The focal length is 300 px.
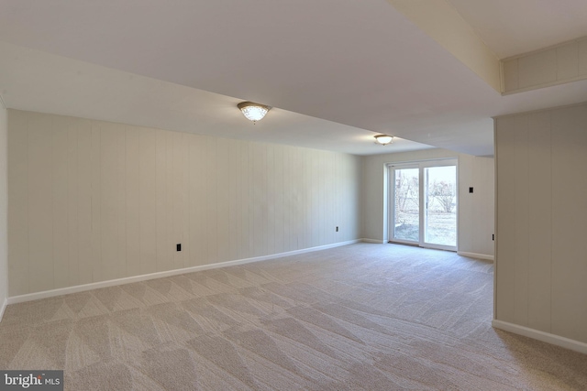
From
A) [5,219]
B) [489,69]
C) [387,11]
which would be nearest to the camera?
[387,11]

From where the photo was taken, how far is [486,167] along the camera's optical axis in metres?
5.94

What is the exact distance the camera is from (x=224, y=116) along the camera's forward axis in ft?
12.8

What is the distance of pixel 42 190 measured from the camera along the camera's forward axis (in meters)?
3.74

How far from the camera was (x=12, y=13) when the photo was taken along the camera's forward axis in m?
1.19

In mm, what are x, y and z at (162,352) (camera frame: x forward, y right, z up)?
(2410, -1049, -1266)

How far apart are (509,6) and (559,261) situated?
85.9 inches

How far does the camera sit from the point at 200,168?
5.08 meters

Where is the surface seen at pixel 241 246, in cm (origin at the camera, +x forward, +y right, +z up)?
(558, -96, -95)

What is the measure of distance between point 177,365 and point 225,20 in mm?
2305

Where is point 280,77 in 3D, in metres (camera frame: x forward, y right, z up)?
(1.89, -0.08, 0.74)

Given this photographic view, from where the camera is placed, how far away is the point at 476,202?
610cm

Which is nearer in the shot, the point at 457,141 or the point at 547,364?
the point at 547,364

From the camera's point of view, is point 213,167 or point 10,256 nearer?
point 10,256

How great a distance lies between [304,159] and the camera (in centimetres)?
665

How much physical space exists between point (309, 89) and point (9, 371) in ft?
9.74

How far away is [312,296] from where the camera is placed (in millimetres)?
3754

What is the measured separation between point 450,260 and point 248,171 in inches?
166

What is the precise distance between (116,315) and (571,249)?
431cm

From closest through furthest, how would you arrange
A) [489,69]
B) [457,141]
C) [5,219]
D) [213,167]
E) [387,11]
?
[387,11] → [489,69] → [5,219] → [457,141] → [213,167]

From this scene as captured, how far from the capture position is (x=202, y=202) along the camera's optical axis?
5.10 metres

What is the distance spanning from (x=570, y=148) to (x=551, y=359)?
171cm
